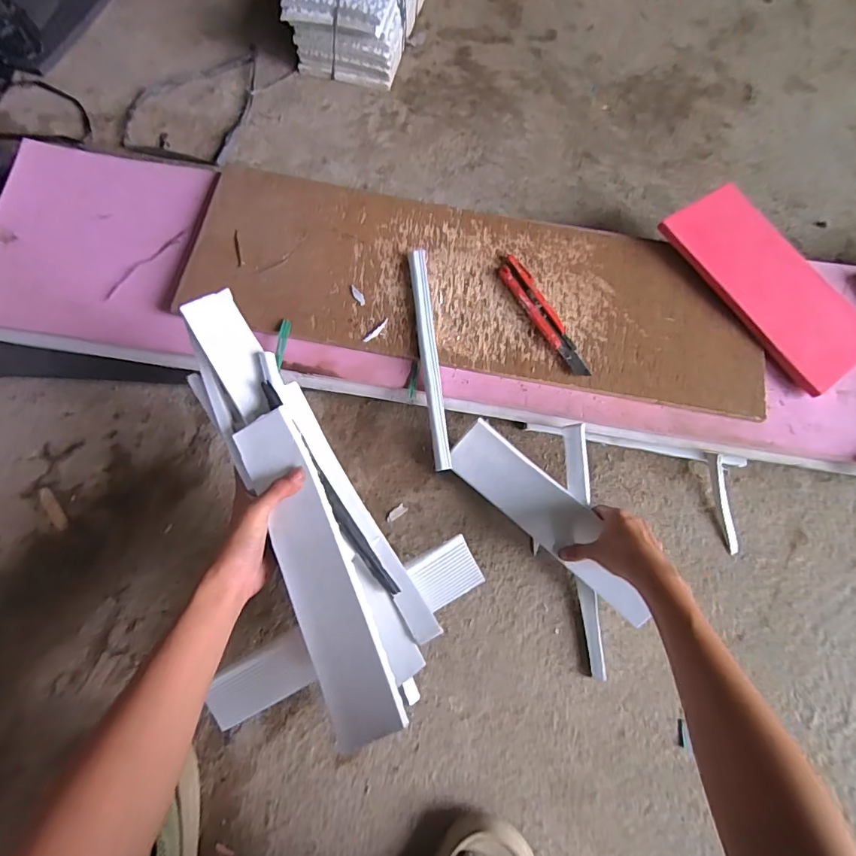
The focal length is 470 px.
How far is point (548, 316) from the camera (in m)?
0.56
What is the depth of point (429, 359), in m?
0.54
